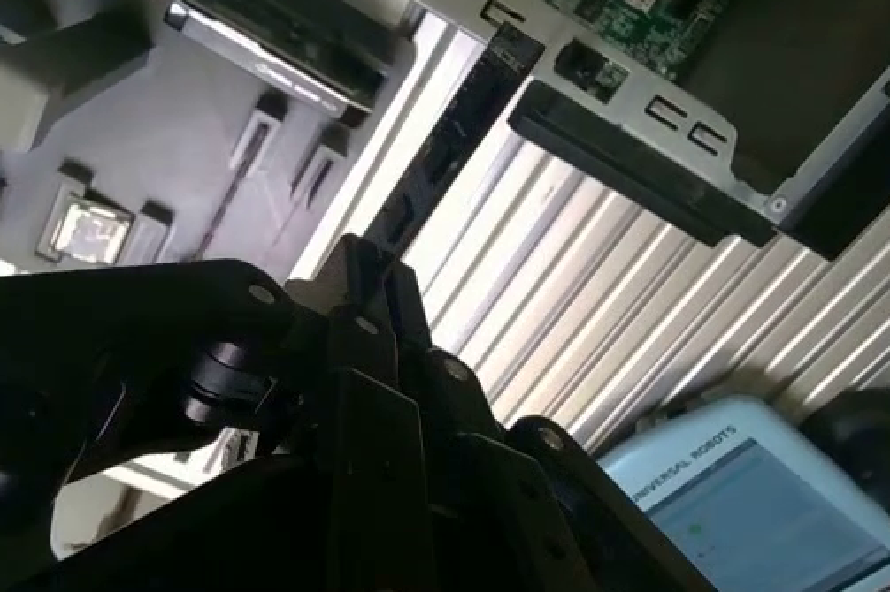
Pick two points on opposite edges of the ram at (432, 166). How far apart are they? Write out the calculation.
Actual size ≈ 5.1 cm
Edges: (378, 245), (524, 36)
Apparent size = √((524 - 378)² + (245 - 36)²) = 255 px
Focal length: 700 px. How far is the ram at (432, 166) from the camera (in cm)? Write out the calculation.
Distance = focal length · actual size / apparent size = 700 · 5.1 / 255 = 14.0 cm
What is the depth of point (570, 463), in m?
0.110
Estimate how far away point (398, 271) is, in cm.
15.1
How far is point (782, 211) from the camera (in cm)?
21.0
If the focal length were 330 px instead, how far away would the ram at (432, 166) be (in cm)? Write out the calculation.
Distance = focal length · actual size / apparent size = 330 · 5.1 / 255 = 6.6 cm
